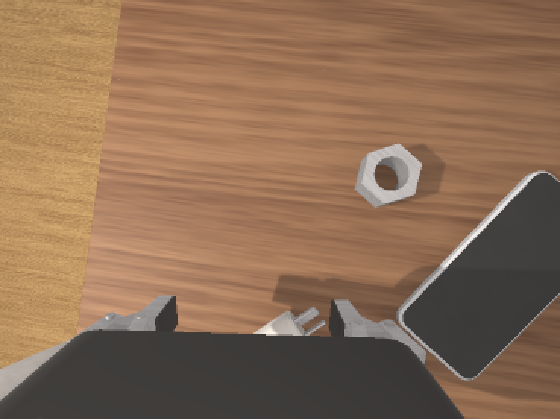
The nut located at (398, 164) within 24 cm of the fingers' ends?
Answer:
Yep.
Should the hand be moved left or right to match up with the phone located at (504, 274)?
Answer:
For the phone located at (504, 274), it's right.
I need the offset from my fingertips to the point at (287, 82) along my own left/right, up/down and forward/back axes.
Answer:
It's 2.2 cm right, 14.7 cm up and 10.6 cm forward.
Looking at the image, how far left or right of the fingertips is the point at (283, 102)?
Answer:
My estimate is 1.9 cm right.
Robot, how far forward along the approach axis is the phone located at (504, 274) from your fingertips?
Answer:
The phone located at (504, 274): 5.1 cm.
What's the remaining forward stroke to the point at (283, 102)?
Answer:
Estimated 10.2 cm.
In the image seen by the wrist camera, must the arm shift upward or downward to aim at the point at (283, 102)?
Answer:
Direction: up.
